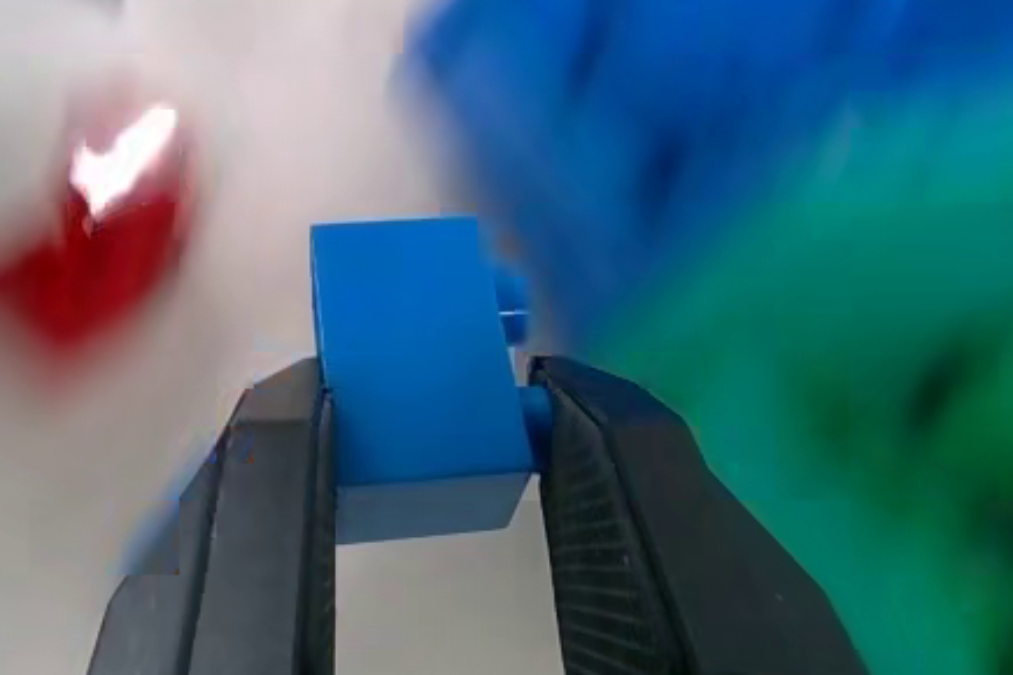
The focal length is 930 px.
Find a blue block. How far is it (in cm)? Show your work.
Location: (411, 338)
Edge pixels: (404, 221), (439, 533)
Span in the image = √((439 - 404)² + (533 - 221)²) = 314 px
Physical span ≈ 3.5 cm
Depth = focal length · physical span / span in the image = 930 · 3.5 / 314 = 10.4 cm
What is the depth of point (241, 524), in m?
0.068
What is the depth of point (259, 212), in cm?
26.3
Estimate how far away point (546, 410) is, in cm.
9.4
